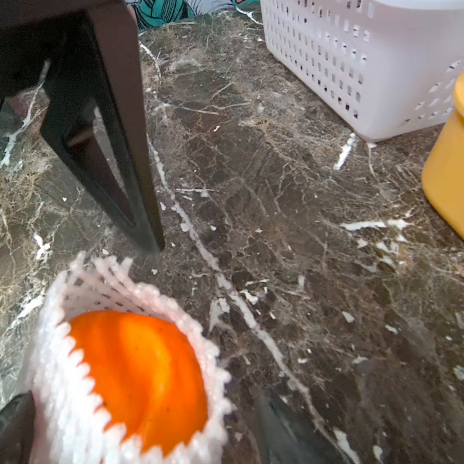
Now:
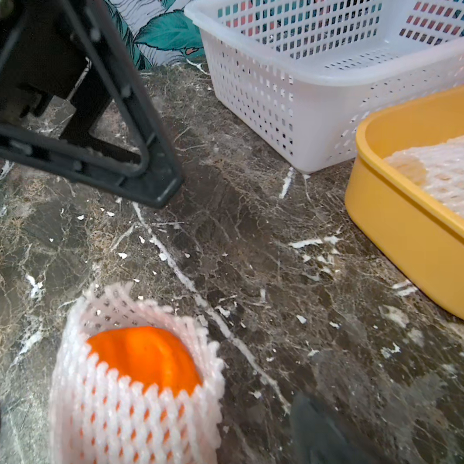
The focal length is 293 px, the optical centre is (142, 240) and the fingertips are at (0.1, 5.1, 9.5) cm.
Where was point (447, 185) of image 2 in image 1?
out of view
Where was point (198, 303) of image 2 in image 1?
[220, 284]
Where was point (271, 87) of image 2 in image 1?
[340, 27]
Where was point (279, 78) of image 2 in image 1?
[355, 10]
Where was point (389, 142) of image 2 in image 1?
out of view
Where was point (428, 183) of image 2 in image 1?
out of view
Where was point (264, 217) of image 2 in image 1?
[313, 191]
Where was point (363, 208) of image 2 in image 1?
[448, 184]
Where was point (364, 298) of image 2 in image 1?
[436, 299]
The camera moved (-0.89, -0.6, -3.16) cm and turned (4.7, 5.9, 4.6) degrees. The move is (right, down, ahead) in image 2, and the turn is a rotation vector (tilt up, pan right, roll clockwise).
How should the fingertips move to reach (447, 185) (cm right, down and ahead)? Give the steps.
Same point in image 1: out of view, so can't triangulate
Depth by eye ~ 17.0 cm
Right of the camera ~ 17.7 cm
Down from the camera ~ -3.0 cm
Offset = (right, down, depth) - fingertips = (17.7, -3.0, 17.0) - (0.1, 5.1, 9.5) = (17.6, -8.1, 7.5) cm
Would closing now pinch that exact spot? no
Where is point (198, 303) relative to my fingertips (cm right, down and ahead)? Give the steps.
Same point in image 1: (220, 284)
Lens distortion: small
With the camera's turn undone = (220, 284) rotated by (-4.7, -5.9, -4.6) degrees = (194, 302)
Shift in x = 194 - 198 = -4 px, too small to triangulate
Depth by eye ~ 22.1 cm
Right of the camera ~ 4.2 cm
Down from the camera ~ 4.5 cm
Offset = (right, down, depth) - fingertips = (4.2, 4.5, 22.1) - (0.1, 5.1, 9.5) = (4.1, -0.6, 12.6) cm
Would closing now pinch that exact spot? no
